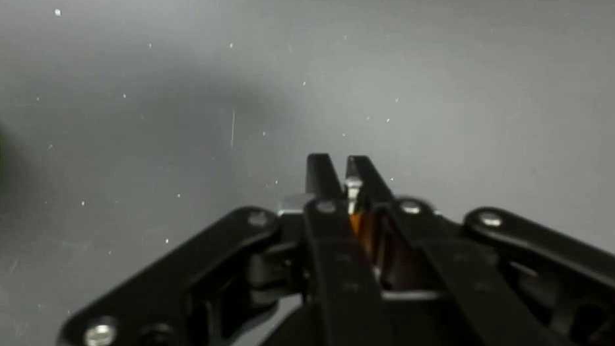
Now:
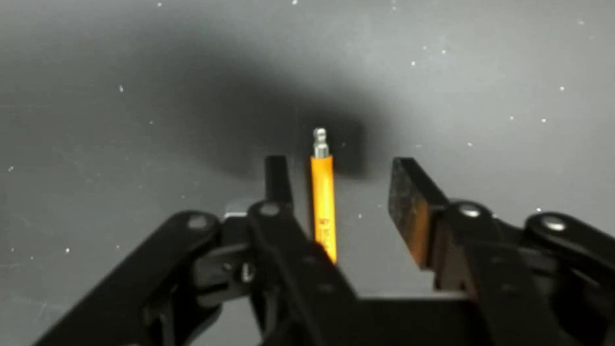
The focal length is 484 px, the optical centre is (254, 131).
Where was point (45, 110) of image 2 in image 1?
[76, 108]
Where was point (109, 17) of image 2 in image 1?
[120, 51]
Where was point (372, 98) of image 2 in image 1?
[284, 105]
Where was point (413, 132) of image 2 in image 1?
[312, 128]
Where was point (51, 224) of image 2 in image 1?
[73, 185]
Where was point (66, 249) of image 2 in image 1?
[83, 203]
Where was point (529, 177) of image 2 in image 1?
[389, 160]
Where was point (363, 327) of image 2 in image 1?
on the gripper
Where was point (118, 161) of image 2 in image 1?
[120, 143]
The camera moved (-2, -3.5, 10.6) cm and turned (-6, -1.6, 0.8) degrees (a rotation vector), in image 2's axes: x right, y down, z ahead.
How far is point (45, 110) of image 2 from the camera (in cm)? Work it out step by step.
In image 1: (76, 108)
Lens distortion: small
Corrected for the turn = (76, 108) rotated by (6, 1.6, -0.8) degrees = (89, 60)
Parallax in y = 60 - 110 = -50 px
Pixels from centre = 60 - 131 = -71 px
Depth = (focal length * move down - pixels from centre * move ahead) / parallax = (484 * (-3.5) - (-71) * 10.6) / (-50) = (-1694 - (-752.6)) / (-50) = -941.4 / (-50) = 18.8 cm
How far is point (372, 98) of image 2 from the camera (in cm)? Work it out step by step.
In image 1: (284, 105)
Lens distortion: small
Corrected for the turn = (284, 105) rotated by (6, 1.6, -0.8) degrees = (297, 53)
Parallax in x = 297 - 372 = -75 px
Pixels from centre = 297 - 254 = 43 px
Depth = (focal length * move right - pixels from centre * move ahead) / parallax = (484 * (-2) - 43 * 10.6) / (-75) = (-968 - 455.8) / (-75) = -1423.8 / (-75) = 19.0 cm
